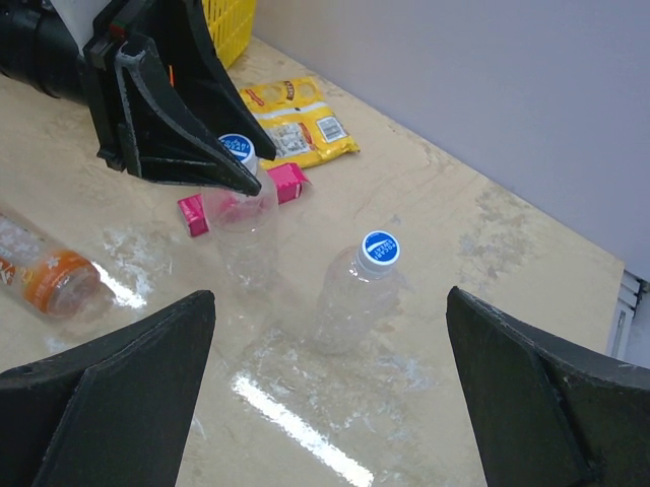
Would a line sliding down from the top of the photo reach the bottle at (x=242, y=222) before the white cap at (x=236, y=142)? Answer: No.
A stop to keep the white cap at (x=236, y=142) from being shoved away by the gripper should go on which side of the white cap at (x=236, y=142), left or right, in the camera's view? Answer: Left.
